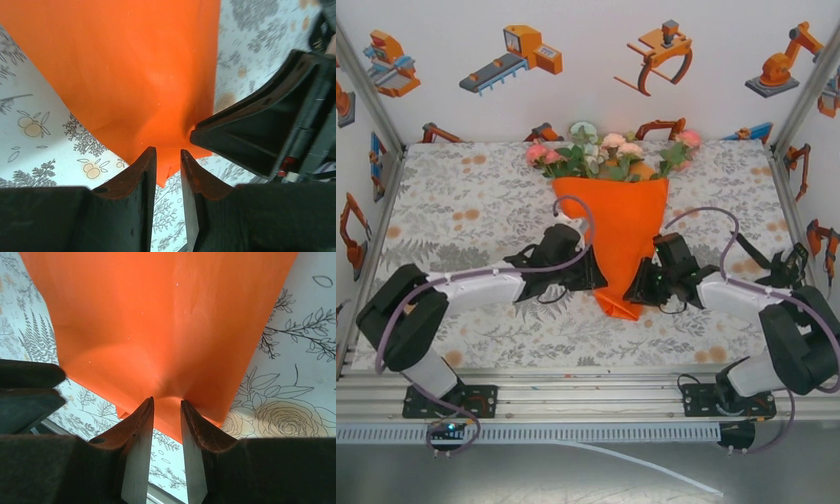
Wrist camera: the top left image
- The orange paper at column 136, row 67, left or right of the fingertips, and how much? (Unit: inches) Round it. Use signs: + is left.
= +1
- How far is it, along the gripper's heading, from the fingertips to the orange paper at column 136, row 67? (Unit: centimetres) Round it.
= 7
